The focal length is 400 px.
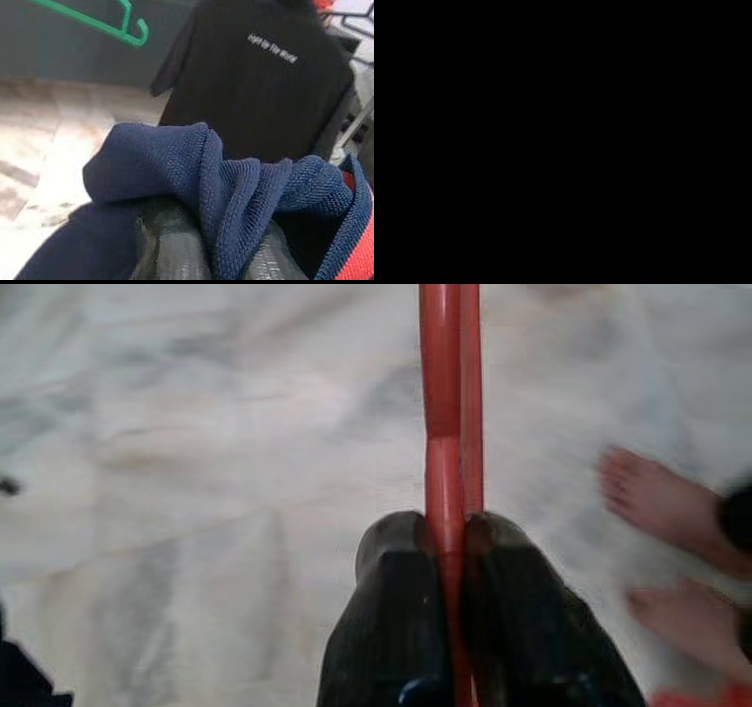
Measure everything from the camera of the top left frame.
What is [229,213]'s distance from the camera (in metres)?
0.071

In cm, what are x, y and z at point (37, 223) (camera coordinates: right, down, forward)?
(-39.1, 21.9, 101.3)

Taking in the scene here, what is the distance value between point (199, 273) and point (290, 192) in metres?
0.032

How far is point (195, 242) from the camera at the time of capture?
67mm

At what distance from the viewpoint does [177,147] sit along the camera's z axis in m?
0.085

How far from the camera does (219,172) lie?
0.266 feet

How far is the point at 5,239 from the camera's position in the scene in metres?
0.940

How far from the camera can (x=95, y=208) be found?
0.119 meters

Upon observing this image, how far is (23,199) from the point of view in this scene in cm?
106.3

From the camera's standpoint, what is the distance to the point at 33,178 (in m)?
1.145

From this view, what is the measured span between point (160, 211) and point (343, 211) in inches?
1.64

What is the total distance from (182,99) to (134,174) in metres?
0.877

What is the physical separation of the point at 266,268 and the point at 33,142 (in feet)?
4.363

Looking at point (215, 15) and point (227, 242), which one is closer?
point (227, 242)

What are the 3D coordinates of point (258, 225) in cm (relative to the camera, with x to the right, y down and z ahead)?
(1.3, 1.5, 7.0)

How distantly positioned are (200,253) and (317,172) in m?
0.036

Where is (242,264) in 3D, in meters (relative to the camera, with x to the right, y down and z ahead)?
(0.009, 0.021, 0.064)

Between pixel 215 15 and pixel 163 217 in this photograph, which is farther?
pixel 215 15

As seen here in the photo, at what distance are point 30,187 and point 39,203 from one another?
0.225 feet

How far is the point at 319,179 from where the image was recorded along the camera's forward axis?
8.7cm
